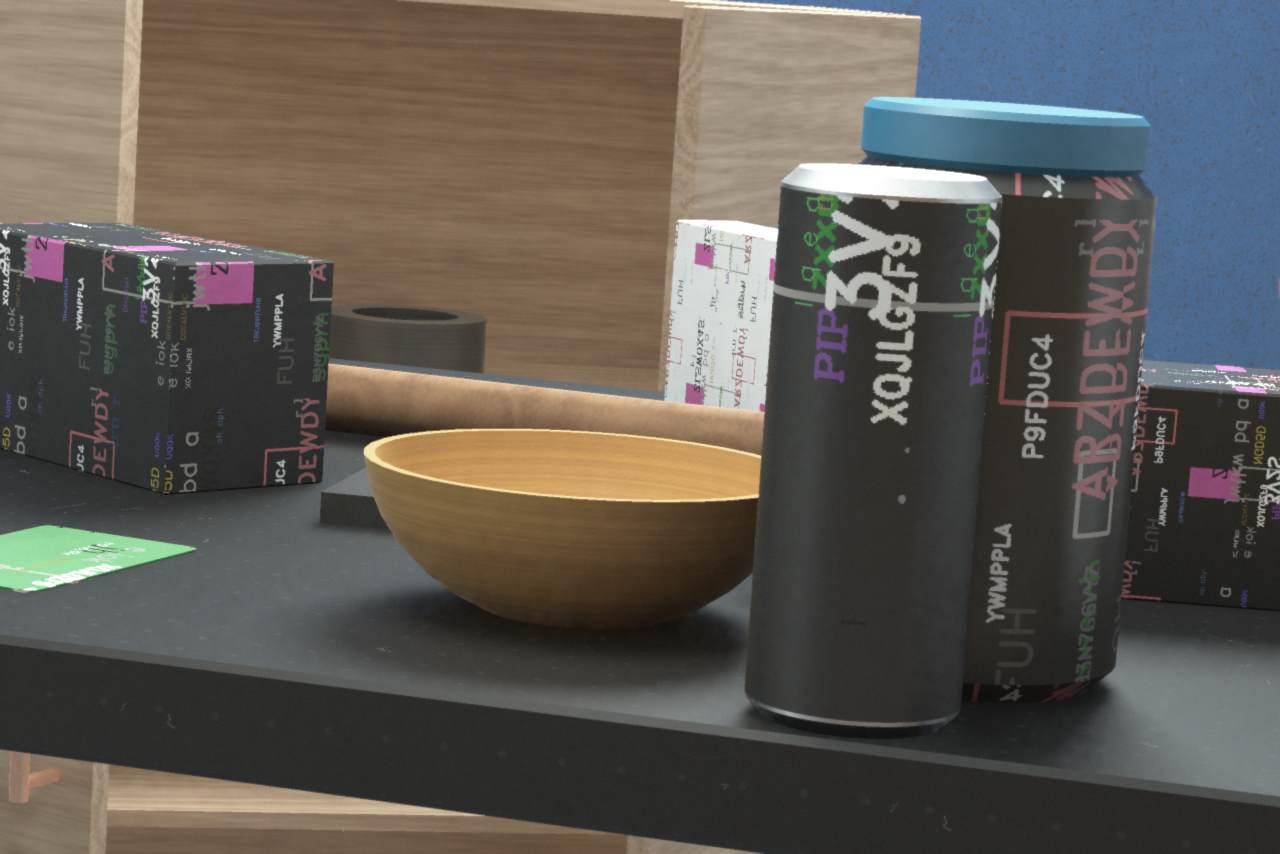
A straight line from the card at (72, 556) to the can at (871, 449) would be 0.28 meters long.
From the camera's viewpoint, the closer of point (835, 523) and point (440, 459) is point (835, 523).
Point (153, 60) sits 2.33 meters from the camera.
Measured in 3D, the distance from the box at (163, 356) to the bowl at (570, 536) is 0.25 meters.
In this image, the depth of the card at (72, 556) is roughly 0.92 meters.
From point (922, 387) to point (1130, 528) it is 0.23 meters.
